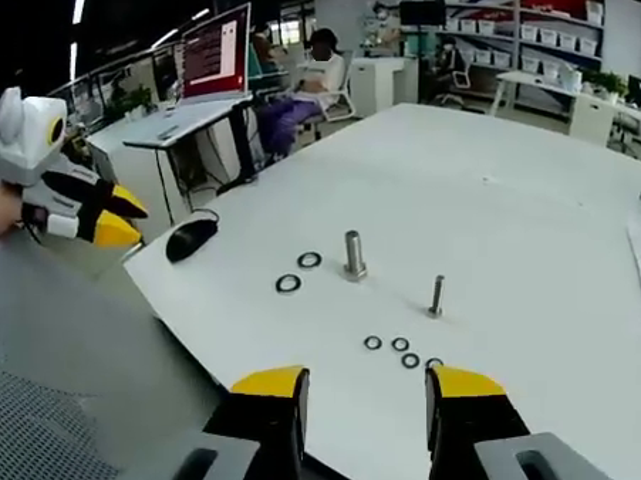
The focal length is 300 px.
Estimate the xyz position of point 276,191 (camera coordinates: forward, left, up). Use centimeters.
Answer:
(63.0, 9.4, 10.3)

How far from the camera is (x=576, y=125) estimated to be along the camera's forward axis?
2.049 m

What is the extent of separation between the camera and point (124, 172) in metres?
1.755

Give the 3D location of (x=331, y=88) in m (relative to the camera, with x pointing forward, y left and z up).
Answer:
(2.648, -0.081, 1.457)

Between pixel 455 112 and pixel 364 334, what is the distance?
102.5cm

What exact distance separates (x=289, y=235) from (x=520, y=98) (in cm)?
562.8

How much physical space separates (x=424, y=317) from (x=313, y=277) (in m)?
0.156

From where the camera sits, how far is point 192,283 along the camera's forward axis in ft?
1.415

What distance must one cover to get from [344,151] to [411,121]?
344mm

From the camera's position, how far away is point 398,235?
1.476ft

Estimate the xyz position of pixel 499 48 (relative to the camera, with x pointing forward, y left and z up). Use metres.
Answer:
(4.144, -3.302, 3.712)

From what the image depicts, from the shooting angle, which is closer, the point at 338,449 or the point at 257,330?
the point at 338,449

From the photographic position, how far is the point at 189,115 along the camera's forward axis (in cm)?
69.7

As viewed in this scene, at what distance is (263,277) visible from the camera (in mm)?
421

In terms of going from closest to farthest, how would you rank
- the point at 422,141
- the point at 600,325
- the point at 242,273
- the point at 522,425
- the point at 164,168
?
1. the point at 522,425
2. the point at 600,325
3. the point at 242,273
4. the point at 422,141
5. the point at 164,168

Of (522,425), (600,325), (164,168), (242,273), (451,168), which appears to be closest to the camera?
(522,425)

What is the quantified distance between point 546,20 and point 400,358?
6.285 m

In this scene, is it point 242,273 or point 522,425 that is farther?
point 242,273

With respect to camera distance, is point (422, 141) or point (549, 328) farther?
point (422, 141)

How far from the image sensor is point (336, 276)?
1.313ft

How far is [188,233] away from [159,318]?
0.583 feet

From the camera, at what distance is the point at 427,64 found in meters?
4.005

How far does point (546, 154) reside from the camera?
0.646 meters
